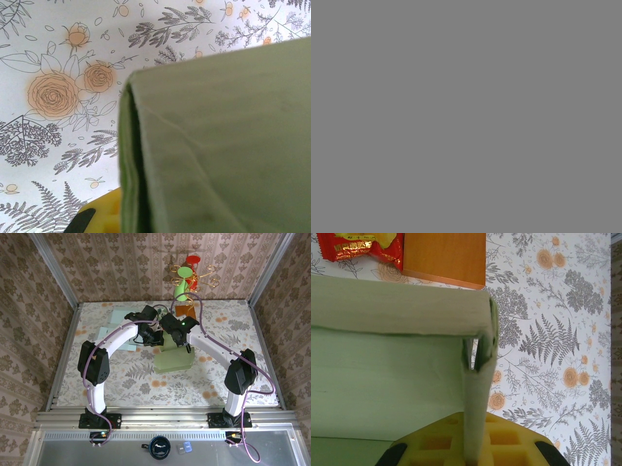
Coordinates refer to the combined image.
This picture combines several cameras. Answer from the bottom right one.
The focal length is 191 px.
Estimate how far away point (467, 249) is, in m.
0.279
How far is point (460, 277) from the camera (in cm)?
27.2
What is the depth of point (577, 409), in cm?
37.9
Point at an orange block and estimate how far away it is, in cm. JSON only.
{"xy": [444, 255], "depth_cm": 26.4}
